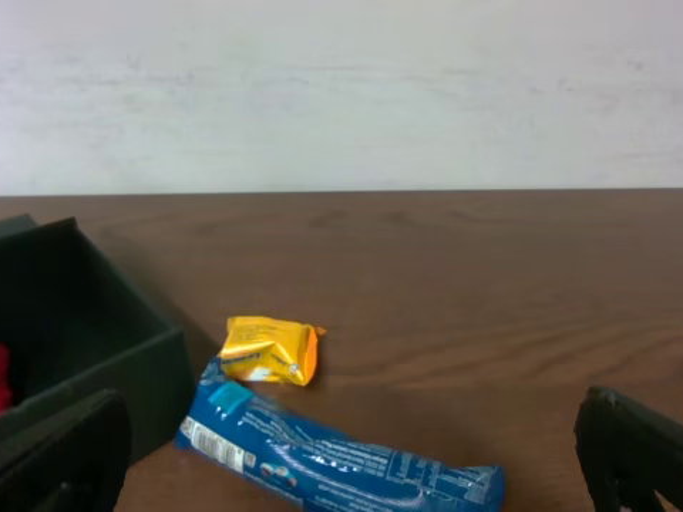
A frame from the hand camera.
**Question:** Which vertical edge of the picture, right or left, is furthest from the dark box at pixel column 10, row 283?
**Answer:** right

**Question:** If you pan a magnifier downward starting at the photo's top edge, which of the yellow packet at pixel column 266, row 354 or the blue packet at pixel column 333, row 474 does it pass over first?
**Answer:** the yellow packet

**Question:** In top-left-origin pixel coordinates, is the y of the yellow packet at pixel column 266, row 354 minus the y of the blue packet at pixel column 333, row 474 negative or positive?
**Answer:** negative

